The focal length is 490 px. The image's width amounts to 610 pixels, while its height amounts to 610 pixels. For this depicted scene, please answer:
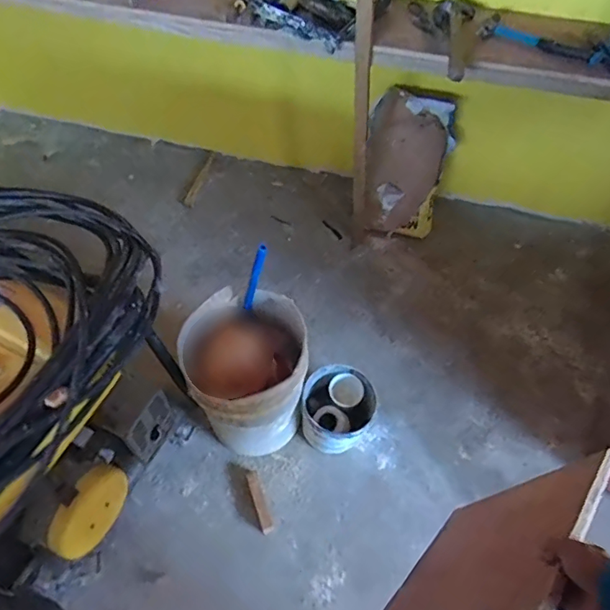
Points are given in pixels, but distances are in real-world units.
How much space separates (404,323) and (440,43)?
2.903ft

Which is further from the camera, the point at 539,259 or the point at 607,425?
the point at 539,259

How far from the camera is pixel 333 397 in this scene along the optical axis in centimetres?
136.3

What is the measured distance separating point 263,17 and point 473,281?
1.10m

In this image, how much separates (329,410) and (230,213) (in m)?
0.93

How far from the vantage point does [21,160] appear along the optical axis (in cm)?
204.1

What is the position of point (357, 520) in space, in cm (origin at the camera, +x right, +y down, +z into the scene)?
(14.1, 57.8, 131.0)

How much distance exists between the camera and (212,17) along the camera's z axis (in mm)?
1373

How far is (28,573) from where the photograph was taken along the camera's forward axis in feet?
3.62

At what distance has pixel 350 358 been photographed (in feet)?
5.21

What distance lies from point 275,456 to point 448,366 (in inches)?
25.45

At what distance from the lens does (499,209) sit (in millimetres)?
1991

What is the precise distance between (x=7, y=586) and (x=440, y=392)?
3.983 ft

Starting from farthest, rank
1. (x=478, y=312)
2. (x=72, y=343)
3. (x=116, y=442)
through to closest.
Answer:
(x=478, y=312)
(x=116, y=442)
(x=72, y=343)

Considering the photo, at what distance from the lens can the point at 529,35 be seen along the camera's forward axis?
126.5 cm

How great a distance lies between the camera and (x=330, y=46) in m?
1.26

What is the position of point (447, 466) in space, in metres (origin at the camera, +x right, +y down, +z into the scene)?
(0.405, 0.457, 1.388)

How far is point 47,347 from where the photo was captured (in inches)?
34.79

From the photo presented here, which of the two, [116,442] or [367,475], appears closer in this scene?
[116,442]

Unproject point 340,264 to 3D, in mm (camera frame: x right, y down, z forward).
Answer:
(131, -151, 1821)

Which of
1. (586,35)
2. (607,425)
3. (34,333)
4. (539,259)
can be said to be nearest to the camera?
(34,333)

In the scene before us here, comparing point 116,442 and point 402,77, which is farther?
point 402,77

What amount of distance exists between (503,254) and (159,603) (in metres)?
1.71
